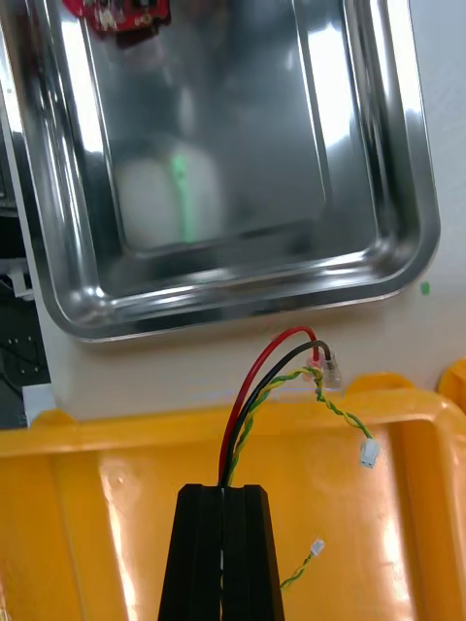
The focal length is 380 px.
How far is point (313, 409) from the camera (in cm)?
19.9
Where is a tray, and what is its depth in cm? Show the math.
Position in the image: (408, 243)
Endpoints: (30, 174), (425, 117)
Span in pixels = sqrt((425 - 30)^2 + (174 - 117)^2) = 399 px
Actual span ≈ 25.2 cm
Distance = focal length * actual span / span in pixels = 380 * 25.2 / 399 = 24.0 cm
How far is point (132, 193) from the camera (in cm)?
27.9
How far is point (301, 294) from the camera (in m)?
0.240
